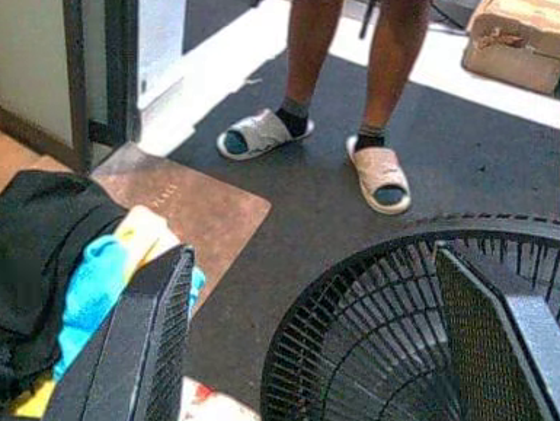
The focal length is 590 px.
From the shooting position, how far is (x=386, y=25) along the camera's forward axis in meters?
1.180

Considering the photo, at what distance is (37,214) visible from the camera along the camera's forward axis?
1.247ft

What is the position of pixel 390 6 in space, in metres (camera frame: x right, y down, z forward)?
(0.215, -0.399, 1.145)

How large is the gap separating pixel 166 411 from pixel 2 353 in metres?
0.314

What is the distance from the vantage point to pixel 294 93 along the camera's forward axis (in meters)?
1.337

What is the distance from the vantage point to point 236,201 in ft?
4.016

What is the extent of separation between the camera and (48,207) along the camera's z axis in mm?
386

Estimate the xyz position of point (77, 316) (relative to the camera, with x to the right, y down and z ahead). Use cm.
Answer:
(-13.0, 6.8, 37.4)

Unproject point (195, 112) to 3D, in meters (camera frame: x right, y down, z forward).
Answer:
(-0.209, -0.240, 1.434)

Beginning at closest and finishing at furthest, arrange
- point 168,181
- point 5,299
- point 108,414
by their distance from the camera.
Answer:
point 108,414, point 5,299, point 168,181

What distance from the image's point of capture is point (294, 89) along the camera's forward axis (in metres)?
1.329

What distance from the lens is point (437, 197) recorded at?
1357 mm

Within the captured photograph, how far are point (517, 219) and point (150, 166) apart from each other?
40.75 inches

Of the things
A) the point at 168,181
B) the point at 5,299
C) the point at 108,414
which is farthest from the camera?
the point at 168,181

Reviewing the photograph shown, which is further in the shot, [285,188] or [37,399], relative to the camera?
[285,188]

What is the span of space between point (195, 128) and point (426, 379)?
3.540 feet

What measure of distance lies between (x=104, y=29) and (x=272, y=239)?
20.50 inches

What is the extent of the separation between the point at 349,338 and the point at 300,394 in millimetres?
64

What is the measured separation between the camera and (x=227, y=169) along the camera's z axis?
1.296 meters

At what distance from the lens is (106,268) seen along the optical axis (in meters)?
0.377

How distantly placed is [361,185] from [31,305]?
3.327ft

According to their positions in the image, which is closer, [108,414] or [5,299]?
[108,414]

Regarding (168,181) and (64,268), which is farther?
(168,181)
